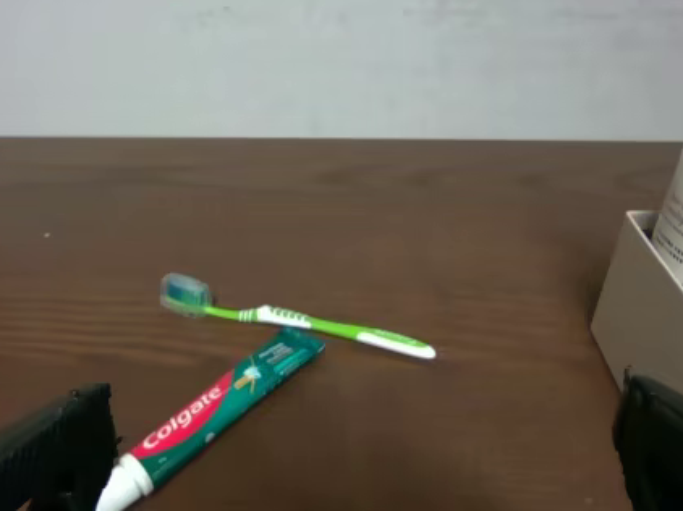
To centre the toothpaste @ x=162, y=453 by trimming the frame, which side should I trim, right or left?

right

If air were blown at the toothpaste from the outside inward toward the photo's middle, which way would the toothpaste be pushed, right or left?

right

